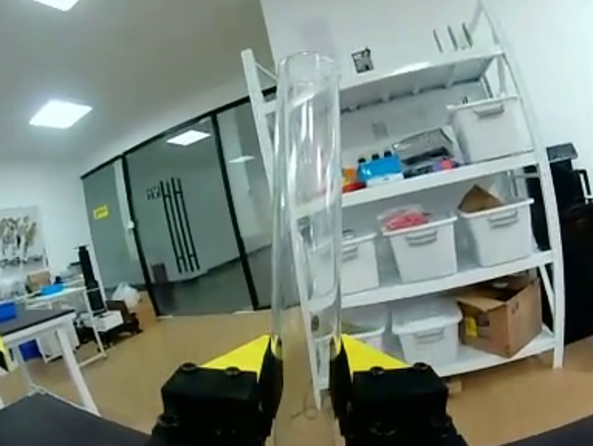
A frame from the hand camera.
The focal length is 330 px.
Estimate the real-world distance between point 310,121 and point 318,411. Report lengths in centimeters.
9.1cm

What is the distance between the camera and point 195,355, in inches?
97.4in.

